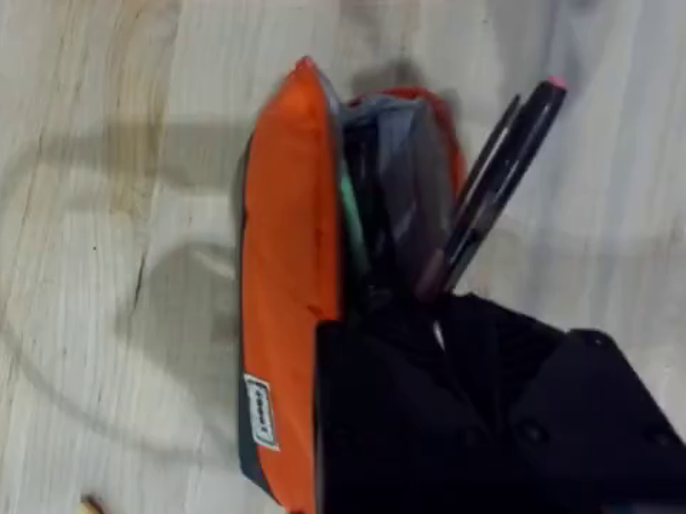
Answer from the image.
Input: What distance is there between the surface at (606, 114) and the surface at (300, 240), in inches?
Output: 9.5 inches.
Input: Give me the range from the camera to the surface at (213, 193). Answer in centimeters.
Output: 29.5 centimeters.
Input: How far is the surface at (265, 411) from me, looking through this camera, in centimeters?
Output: 25.7 centimeters.
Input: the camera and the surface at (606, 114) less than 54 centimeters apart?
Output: Yep.
